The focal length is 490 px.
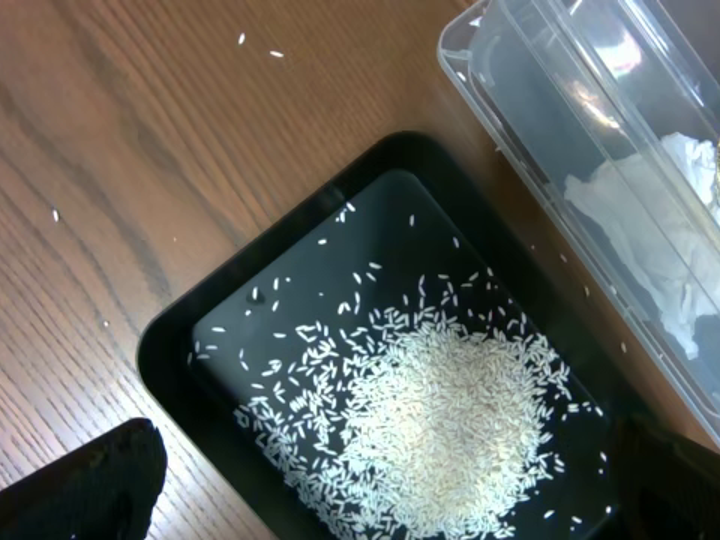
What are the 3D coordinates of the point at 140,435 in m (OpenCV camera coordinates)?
(-0.040, 0.030, 0.090)

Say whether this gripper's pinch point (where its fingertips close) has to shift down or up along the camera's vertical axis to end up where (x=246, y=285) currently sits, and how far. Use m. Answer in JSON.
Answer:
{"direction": "up", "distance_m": 0.025}

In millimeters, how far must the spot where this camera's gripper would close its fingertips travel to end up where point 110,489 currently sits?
46

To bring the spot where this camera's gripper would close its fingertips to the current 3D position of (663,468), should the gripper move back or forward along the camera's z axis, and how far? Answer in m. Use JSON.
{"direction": "back", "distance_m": 0.019}

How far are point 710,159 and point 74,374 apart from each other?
1.225 ft

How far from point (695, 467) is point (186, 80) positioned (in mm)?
291

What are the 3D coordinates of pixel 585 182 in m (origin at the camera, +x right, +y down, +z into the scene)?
(0.125, -0.049, 0.263)

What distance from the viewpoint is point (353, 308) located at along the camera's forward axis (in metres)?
0.279

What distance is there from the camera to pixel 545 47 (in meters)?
0.214

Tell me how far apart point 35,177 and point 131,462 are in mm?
244

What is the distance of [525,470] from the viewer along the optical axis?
284mm

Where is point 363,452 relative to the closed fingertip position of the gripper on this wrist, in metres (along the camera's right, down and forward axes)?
(-0.001, 0.070, 0.181)

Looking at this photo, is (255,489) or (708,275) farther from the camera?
(255,489)

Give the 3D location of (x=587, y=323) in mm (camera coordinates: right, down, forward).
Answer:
(141, 33, 294)

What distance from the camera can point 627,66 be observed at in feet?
1.009

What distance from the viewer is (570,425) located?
28.8 cm

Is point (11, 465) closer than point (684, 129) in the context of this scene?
Yes

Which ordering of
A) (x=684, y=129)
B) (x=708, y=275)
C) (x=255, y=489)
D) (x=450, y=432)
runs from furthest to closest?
(x=684, y=129) > (x=450, y=432) > (x=255, y=489) > (x=708, y=275)

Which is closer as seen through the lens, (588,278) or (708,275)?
(708,275)

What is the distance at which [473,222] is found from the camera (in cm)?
27.9

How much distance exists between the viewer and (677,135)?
27.3 centimetres

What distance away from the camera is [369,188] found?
0.282 meters

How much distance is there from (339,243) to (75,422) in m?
0.172

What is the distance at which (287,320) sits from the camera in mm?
276

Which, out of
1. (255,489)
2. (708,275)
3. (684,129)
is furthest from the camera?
(684,129)

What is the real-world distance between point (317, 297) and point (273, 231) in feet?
0.148

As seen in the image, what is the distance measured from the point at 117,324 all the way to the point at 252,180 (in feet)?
0.355
